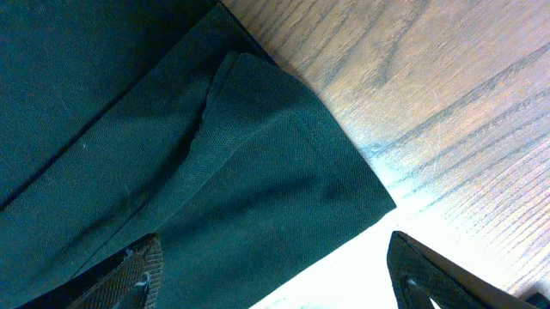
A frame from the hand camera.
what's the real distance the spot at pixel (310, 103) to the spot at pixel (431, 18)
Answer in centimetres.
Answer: Somewhere around 7.8 centimetres.
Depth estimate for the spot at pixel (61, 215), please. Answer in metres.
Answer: Estimated at 0.165 metres.
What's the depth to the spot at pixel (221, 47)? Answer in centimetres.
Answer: The spot at pixel (221, 47) sits about 14.1 centimetres away.
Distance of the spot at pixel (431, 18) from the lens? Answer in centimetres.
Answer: It's about 14.7 centimetres away.
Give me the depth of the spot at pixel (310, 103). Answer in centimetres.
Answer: The depth is 15.1 centimetres.
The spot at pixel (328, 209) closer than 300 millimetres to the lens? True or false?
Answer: true
